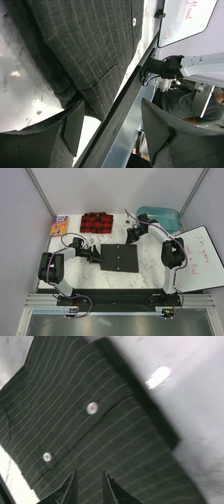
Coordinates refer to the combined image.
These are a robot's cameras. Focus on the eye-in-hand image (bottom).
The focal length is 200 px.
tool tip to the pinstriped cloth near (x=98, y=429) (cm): 7.3
